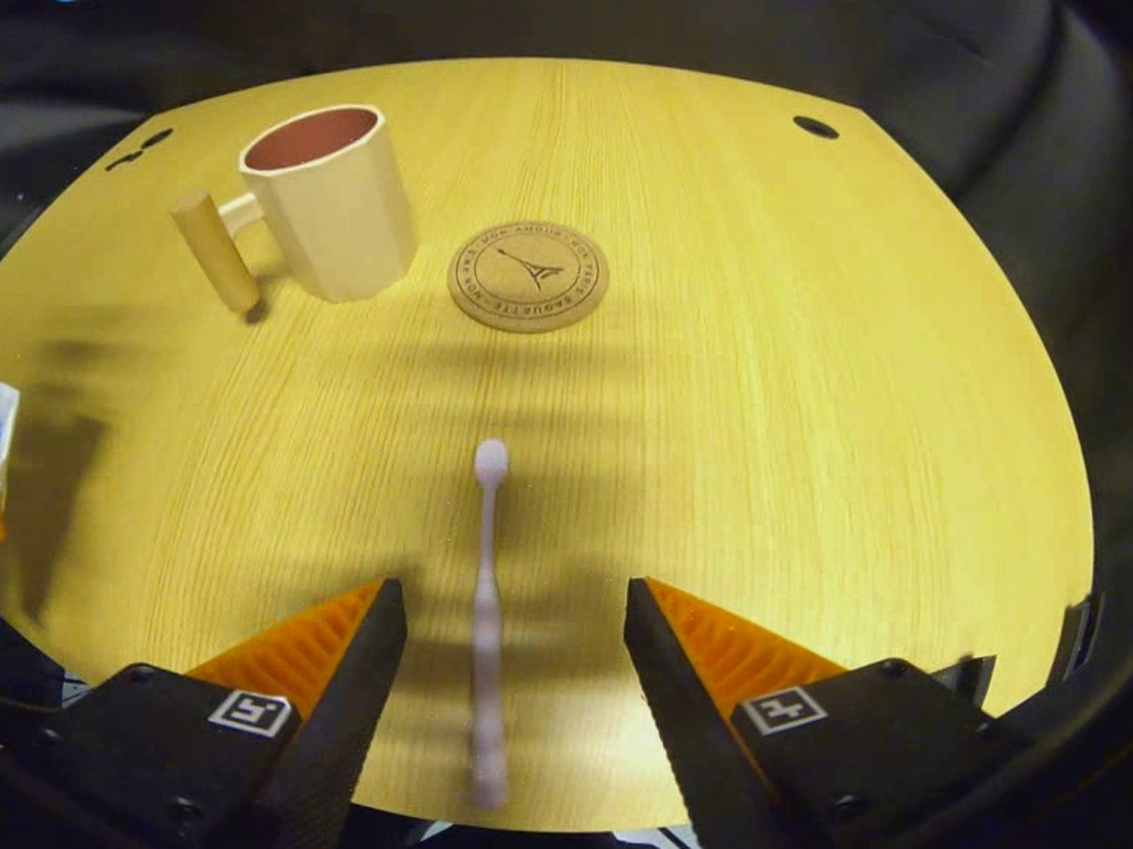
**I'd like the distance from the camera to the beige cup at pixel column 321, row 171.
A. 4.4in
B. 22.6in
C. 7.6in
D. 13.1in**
C. 7.6in

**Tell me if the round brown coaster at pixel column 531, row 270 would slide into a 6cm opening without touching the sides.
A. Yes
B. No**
B. No

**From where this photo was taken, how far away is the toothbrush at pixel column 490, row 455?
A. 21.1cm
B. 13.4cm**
A. 21.1cm

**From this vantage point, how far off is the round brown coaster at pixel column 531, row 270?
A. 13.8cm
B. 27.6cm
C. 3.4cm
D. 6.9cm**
B. 27.6cm

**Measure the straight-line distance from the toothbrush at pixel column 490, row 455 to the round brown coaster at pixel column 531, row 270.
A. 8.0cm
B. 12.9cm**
B. 12.9cm

